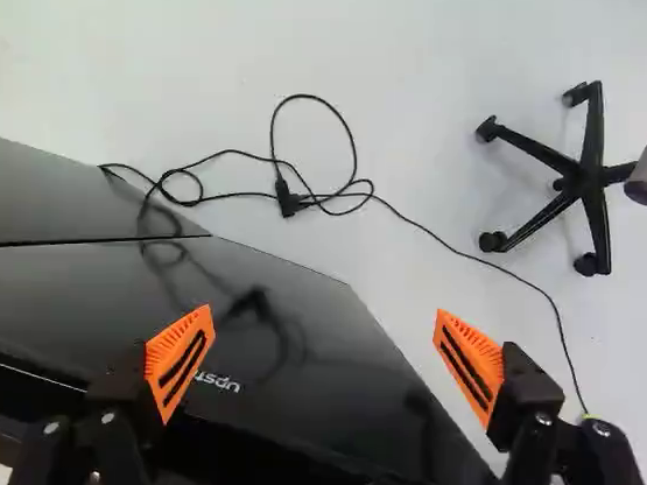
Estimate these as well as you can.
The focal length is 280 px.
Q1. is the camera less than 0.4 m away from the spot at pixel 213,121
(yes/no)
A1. no

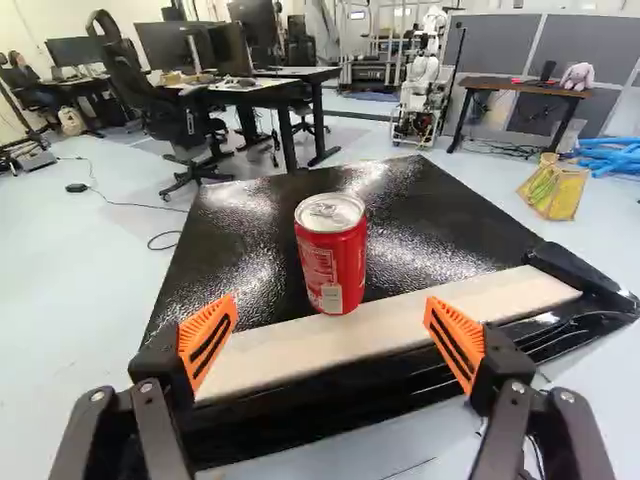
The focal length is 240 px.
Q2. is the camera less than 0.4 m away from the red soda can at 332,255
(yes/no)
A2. yes

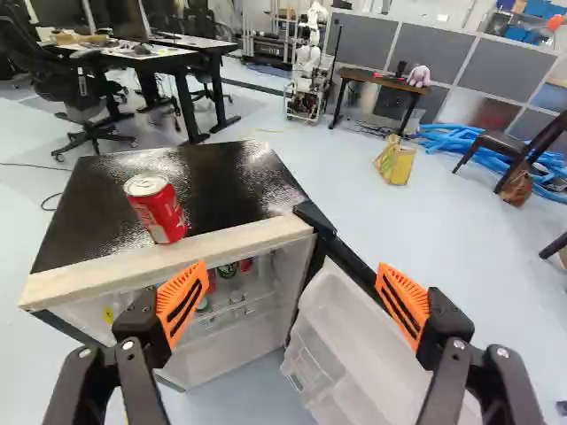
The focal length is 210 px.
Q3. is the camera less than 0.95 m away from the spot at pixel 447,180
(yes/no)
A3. no

